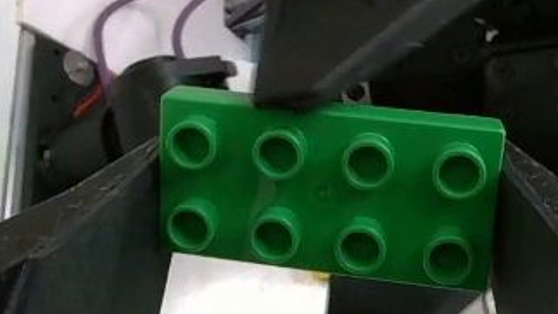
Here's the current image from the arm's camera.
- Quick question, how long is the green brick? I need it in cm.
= 6.3
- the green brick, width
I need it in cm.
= 3.2
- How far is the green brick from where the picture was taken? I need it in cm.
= 12.5
